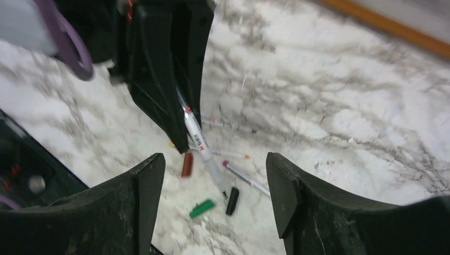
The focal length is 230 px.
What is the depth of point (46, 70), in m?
0.461
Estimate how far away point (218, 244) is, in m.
0.348
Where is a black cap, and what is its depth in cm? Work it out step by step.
Pixel: (235, 191)
Edges: (229, 215), (236, 188)
Apparent span = sqrt((236 - 229)^2 + (215 - 188)^2) = 28 px
Actual span ≈ 4.1 cm
Depth = focal length * actual span / apparent span = 230 * 4.1 / 28 = 33.7 cm
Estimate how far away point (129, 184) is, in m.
0.092
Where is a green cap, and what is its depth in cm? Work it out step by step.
Pixel: (202, 207)
Edges: (189, 215), (212, 202)
Apparent span = sqrt((212 - 189)^2 + (215 - 202)^2) = 26 px
Actual span ≈ 4.1 cm
Depth = focal length * actual span / apparent span = 230 * 4.1 / 26 = 36.3 cm
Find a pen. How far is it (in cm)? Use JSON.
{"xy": [242, 176], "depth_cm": 35.7}
